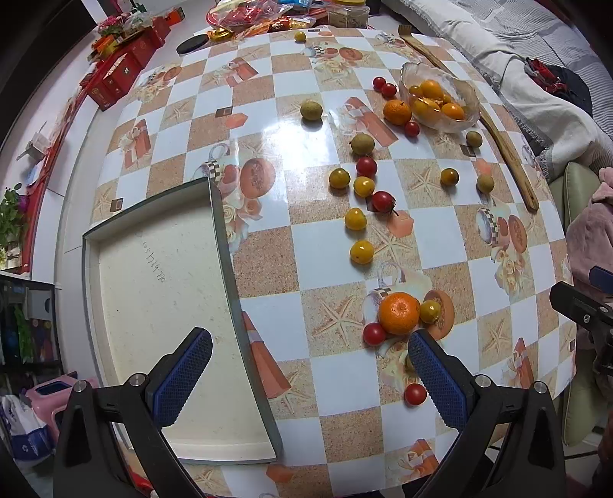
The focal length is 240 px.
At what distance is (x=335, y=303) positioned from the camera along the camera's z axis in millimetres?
220

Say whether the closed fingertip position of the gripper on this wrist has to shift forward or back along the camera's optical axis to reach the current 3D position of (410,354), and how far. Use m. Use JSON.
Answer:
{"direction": "back", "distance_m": 0.028}

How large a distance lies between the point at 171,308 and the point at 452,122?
15.19 inches

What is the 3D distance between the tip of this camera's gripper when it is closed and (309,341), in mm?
94

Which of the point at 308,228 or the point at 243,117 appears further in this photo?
the point at 243,117

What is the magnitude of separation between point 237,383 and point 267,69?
0.438 metres

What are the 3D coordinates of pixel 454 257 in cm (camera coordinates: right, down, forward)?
(15.9, -0.4, 22.3)

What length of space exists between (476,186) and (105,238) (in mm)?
500

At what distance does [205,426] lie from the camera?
0.642 ft

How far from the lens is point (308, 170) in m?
0.246

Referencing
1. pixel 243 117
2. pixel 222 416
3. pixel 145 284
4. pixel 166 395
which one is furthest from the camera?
pixel 243 117

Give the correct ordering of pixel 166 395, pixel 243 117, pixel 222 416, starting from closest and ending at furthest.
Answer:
pixel 166 395 → pixel 222 416 → pixel 243 117

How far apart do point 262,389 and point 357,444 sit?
0.393 feet

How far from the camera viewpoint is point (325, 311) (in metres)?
0.219

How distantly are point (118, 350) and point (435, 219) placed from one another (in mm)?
412

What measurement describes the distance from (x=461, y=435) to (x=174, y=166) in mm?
353

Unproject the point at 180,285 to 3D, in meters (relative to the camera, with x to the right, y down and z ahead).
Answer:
(-0.135, 0.026, 0.223)

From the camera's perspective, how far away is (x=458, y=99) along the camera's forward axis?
0.805 feet

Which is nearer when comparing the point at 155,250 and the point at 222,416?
the point at 222,416

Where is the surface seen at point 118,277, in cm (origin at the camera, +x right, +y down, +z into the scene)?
(-23.8, 2.0, 22.5)

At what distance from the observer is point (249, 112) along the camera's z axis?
267mm

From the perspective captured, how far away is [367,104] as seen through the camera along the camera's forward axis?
0.859ft

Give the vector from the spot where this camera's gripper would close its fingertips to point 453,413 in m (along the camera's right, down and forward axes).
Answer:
(0.051, 0.018, -0.073)

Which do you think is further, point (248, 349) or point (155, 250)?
point (155, 250)

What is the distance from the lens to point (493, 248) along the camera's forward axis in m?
0.222

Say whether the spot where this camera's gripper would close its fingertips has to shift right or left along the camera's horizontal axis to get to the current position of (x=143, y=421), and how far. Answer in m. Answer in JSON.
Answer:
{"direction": "left", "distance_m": 0.048}

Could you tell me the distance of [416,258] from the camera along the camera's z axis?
8.85 inches
